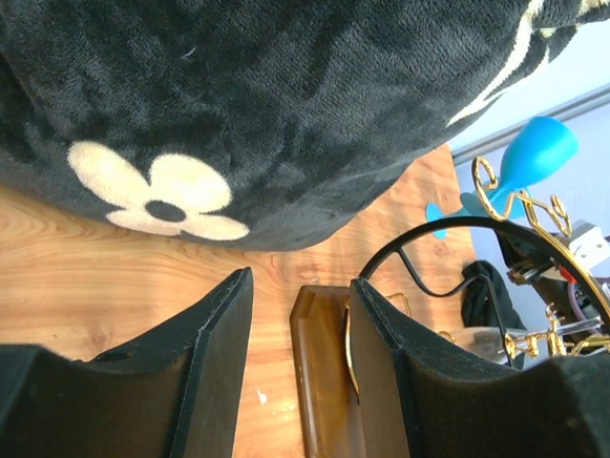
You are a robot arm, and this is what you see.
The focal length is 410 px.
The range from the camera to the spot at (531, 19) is 7.8 inches.
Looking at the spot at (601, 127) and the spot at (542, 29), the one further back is the spot at (601, 127).
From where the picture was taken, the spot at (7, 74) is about 8.3 inches away.
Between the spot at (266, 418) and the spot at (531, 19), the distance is 15.2 inches.
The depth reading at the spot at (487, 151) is 38.1 inches.
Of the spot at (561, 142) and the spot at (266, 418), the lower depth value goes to the spot at (266, 418).
